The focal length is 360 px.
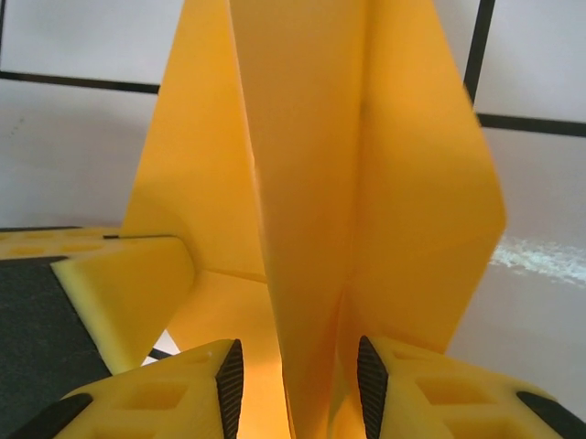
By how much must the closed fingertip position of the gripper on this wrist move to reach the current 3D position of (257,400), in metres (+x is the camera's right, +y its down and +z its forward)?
(-0.014, 0.024, 0.026)

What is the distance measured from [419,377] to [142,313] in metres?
0.070

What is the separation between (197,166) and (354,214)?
0.165 feet

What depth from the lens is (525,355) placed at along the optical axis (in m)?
0.100

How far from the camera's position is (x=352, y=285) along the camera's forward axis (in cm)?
10.7

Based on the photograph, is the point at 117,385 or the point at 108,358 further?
the point at 108,358

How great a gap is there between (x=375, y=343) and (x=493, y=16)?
96 mm

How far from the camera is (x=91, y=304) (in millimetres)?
83

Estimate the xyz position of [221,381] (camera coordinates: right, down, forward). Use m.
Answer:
(-0.014, 0.032, 0.072)

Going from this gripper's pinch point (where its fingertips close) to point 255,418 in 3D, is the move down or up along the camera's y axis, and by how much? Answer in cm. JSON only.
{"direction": "down", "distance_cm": 3.1}

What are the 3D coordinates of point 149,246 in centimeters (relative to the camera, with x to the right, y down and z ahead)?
(-4.0, 0.7, 10.2)

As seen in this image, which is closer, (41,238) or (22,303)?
(22,303)

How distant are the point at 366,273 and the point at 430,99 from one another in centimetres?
5.3

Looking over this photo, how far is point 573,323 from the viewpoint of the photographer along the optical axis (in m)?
0.097

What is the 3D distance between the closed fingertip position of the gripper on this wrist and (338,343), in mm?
16

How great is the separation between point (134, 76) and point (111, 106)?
16 mm

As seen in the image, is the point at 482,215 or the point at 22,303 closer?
the point at 22,303

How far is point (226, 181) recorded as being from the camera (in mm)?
112

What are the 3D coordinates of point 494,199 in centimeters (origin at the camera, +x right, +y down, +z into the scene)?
(5.7, -0.7, 10.1)

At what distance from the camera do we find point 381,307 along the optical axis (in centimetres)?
10.6

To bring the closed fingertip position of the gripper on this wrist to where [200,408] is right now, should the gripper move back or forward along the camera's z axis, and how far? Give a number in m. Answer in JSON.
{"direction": "back", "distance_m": 0.033}

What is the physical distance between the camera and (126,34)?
0.141 meters

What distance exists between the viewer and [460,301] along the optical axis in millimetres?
104

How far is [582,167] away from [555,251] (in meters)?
0.023

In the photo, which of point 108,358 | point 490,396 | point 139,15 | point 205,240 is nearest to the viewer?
point 490,396

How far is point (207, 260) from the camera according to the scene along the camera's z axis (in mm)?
114

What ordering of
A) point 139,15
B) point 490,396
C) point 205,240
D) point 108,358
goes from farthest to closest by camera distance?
1. point 139,15
2. point 205,240
3. point 108,358
4. point 490,396
